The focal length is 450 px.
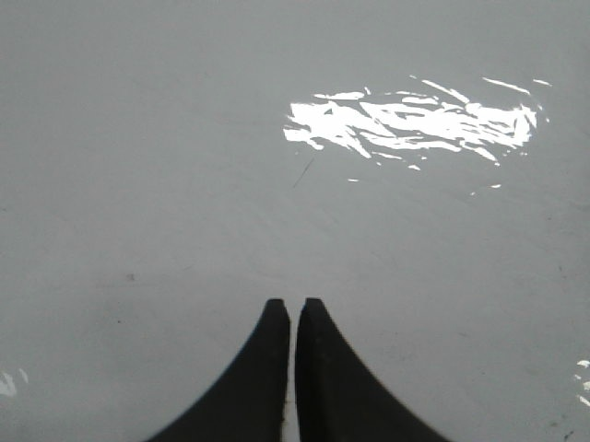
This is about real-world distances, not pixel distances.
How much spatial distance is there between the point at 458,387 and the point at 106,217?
0.166 metres

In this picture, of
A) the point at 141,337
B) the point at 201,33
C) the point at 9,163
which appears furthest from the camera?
the point at 201,33

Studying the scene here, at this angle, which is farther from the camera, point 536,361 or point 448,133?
point 448,133

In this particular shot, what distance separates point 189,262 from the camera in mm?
198

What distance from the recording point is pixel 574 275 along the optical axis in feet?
0.678

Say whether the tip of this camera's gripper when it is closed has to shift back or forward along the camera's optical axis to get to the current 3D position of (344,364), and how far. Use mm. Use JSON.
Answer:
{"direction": "back", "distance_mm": 33}

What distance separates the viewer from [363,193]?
0.213 meters

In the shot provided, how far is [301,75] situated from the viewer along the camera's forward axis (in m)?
0.231

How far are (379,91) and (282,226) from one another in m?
0.087

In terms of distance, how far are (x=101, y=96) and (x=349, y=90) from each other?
0.121 metres

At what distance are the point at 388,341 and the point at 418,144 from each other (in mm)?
95

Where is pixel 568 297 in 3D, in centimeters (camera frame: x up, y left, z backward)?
(-4.2, -12.1, -20.3)

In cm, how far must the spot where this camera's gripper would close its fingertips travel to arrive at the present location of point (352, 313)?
8.4

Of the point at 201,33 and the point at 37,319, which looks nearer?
the point at 37,319

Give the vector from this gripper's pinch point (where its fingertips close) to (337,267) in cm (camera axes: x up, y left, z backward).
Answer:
(0.4, -1.9, -8.5)

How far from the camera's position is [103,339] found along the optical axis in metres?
0.186

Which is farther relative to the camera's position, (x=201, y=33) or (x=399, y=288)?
(x=201, y=33)

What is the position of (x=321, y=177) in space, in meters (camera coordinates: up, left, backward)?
(0.012, -0.012, -0.215)

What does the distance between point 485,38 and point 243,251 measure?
0.565 feet

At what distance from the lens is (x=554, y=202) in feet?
0.716

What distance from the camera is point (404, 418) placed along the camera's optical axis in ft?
0.222

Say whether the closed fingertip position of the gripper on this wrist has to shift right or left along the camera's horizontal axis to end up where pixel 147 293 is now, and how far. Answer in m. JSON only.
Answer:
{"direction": "left", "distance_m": 0.062}

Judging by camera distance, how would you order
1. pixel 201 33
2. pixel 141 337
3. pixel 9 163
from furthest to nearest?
pixel 201 33
pixel 9 163
pixel 141 337

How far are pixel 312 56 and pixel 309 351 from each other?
0.180m

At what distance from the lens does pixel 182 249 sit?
0.654 feet

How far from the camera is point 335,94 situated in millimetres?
229

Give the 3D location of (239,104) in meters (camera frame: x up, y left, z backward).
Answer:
(0.048, 0.028, -0.224)
